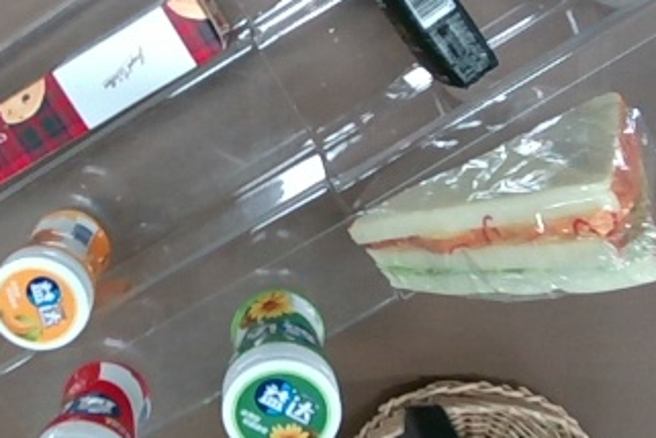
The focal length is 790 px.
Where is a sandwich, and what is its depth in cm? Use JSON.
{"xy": [544, 213], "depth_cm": 32.7}
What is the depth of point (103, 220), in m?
0.580
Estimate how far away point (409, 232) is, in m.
0.386
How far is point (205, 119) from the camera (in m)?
0.559
